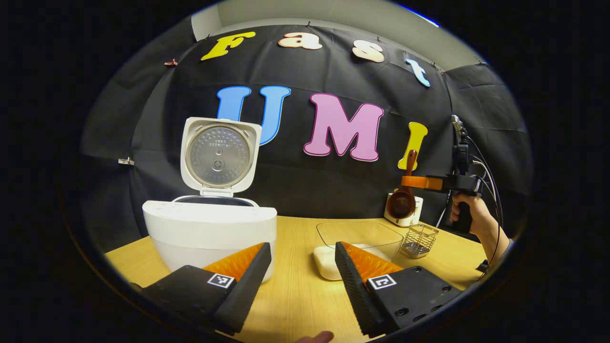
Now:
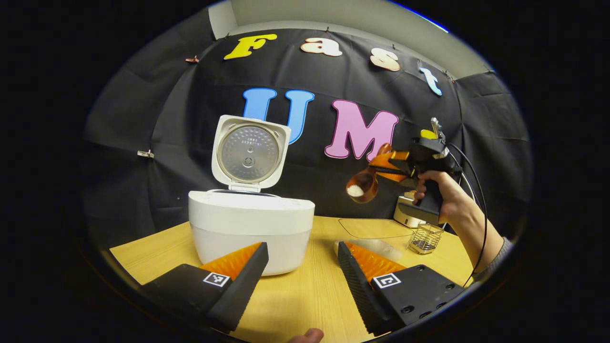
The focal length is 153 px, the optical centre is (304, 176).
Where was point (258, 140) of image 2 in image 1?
[226, 141]
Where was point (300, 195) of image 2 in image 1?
[280, 196]
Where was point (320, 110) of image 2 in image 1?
[298, 106]
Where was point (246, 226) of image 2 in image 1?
[197, 240]
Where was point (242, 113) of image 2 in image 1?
[215, 113]
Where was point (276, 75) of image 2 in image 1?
[251, 72]
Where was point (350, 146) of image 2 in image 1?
[332, 142]
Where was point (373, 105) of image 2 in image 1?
[355, 98]
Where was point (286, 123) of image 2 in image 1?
[260, 121]
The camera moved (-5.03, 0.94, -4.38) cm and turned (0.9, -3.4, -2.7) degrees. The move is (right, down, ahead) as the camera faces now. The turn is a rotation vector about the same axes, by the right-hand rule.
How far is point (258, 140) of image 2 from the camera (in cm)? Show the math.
In image 1: (226, 141)
Lens distortion: too large to triangulate
Depth ~ 45.0 cm
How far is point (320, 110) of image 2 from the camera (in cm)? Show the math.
In image 1: (298, 106)
Lens distortion: too large to triangulate
Depth ~ 61.9 cm
